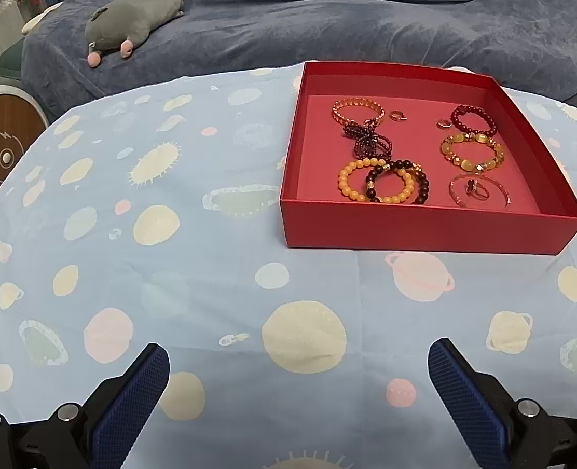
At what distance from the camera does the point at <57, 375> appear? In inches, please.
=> Maybe 7.3 inches.
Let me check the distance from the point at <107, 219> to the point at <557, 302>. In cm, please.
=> Best guess: 41.0 centimetres.
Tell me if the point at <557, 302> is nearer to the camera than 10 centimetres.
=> No
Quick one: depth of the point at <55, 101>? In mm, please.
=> Its depth is about 861 millimetres.
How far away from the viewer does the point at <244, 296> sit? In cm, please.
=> Approximately 21.8 centimetres.
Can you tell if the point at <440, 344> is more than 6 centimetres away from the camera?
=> Yes
